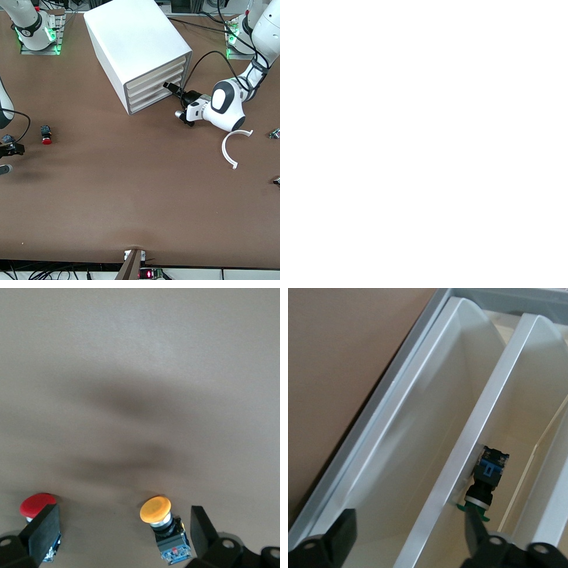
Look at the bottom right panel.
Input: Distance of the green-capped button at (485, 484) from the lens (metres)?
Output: around 0.255 m
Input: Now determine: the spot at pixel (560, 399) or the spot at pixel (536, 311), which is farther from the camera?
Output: the spot at pixel (560, 399)
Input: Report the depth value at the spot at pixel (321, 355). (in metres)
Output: around 0.131 m
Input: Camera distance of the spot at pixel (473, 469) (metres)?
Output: around 0.256 m
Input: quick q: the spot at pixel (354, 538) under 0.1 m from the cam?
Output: no
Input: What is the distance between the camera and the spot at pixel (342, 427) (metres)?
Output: around 0.170 m
